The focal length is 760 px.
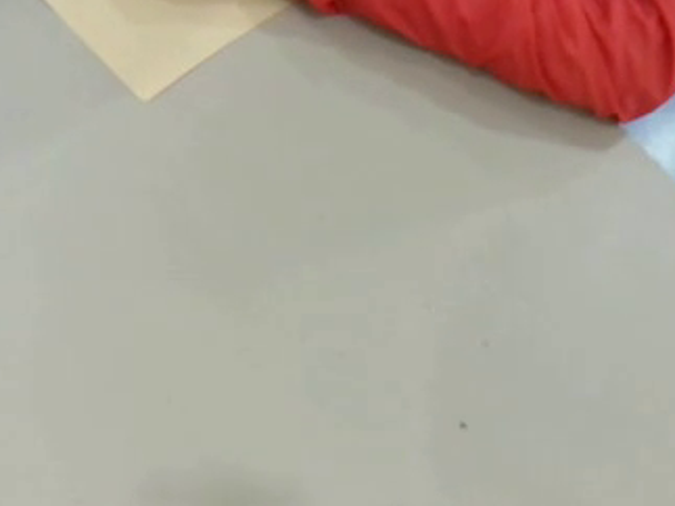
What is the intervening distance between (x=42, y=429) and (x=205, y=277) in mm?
128

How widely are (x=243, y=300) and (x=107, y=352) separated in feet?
0.275

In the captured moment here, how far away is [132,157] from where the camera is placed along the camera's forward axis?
46.0 cm

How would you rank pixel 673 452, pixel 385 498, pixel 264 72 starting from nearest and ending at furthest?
pixel 385 498
pixel 673 452
pixel 264 72

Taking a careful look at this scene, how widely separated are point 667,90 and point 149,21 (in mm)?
359

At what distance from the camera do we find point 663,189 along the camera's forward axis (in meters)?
0.515

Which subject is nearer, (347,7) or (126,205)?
(126,205)

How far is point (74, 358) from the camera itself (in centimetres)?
41.0

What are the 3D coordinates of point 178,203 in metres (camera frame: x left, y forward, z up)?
(0.096, 0.454, 0.030)

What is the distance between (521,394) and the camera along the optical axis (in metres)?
0.440

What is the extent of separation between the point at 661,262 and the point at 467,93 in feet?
0.588

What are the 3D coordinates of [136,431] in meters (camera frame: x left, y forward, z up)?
(0.112, 0.400, -0.095)

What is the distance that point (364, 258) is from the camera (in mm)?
458

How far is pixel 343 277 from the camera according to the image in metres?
0.452

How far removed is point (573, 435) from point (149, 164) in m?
0.308

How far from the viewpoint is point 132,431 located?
1.313ft

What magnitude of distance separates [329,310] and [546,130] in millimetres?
205

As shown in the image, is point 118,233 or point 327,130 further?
point 327,130

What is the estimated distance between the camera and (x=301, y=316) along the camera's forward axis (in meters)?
0.439

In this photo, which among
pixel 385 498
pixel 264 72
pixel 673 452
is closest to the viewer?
pixel 385 498

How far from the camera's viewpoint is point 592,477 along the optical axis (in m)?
0.425

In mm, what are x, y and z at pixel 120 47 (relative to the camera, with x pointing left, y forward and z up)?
(149, 489, 139)
